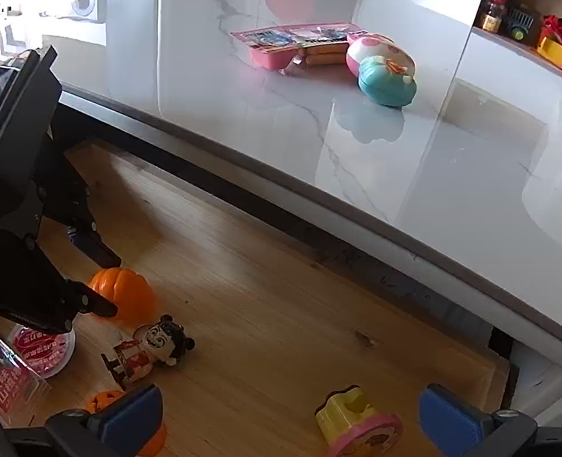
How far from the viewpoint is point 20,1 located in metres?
1.782

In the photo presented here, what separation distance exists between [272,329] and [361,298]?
0.246 feet

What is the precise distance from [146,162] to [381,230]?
24.2 centimetres

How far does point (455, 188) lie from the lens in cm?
21.6

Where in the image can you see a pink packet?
(295,42)

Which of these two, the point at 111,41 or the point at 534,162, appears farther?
the point at 111,41

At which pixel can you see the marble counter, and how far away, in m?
(397, 143), 0.238 m

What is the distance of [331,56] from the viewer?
11.56 inches

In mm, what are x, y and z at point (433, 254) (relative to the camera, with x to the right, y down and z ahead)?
(66, 10, 176)

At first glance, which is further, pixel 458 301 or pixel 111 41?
pixel 111 41

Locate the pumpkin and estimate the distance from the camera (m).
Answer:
[129,296], 0.308 m

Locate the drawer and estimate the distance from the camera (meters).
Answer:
(284, 313), 0.335 meters

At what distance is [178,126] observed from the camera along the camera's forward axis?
222mm

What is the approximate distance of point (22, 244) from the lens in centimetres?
22.7

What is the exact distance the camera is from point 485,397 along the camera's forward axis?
0.785 feet

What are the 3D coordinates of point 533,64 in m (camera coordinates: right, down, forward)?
(0.352, -0.246, 0.494)

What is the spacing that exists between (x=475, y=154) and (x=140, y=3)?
0.391m

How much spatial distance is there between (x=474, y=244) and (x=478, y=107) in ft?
0.589

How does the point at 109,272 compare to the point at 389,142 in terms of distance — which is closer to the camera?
the point at 389,142

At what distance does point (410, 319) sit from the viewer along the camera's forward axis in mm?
283

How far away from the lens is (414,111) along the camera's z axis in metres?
0.277
